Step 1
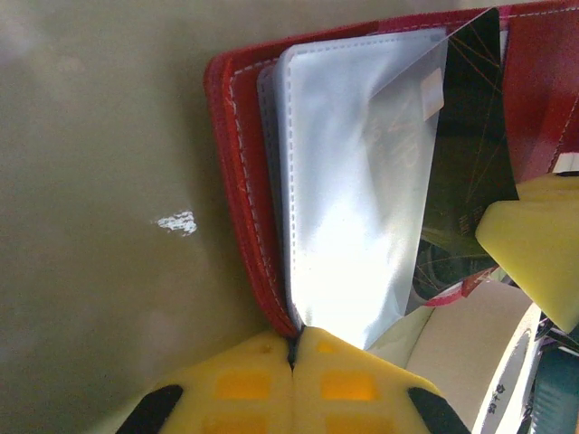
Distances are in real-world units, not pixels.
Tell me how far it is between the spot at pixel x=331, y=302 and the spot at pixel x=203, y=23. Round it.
approx. 0.07 meters

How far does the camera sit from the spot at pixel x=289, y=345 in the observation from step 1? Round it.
approx. 0.08 meters

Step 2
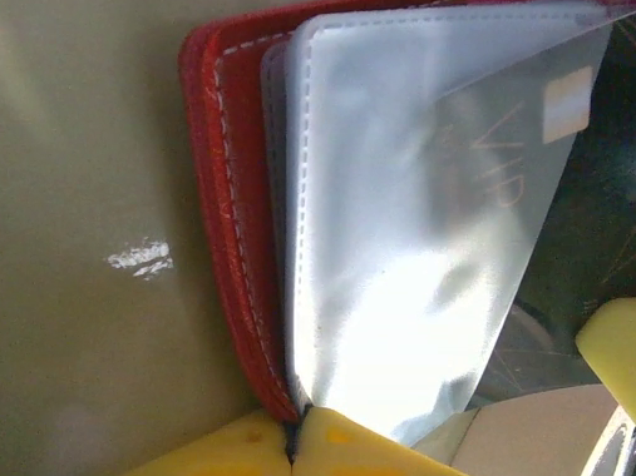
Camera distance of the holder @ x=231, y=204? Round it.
approx. 0.07 meters

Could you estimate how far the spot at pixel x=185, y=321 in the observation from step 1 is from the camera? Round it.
approx. 0.08 meters

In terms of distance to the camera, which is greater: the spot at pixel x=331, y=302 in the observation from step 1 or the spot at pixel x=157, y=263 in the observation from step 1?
the spot at pixel x=331, y=302 in the observation from step 1

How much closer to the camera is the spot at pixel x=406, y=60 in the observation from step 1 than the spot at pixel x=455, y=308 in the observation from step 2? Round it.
0.03 meters

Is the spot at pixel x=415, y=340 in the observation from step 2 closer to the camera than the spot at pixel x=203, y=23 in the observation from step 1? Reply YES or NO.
NO

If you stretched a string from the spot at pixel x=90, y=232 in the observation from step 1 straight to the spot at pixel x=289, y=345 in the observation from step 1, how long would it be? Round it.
approx. 0.05 meters

